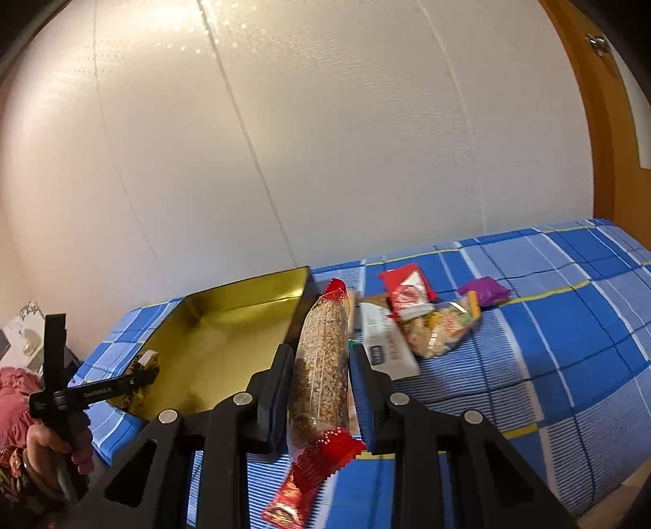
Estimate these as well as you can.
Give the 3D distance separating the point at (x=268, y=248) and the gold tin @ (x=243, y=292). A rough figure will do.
Around 5 in.
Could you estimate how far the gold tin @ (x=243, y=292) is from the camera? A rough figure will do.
Around 17 in.
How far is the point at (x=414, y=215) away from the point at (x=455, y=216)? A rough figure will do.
Around 3 in.
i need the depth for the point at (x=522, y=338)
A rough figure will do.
Around 8 in.
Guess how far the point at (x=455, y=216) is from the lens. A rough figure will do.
Around 16 in.
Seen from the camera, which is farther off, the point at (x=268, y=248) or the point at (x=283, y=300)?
The point at (x=268, y=248).
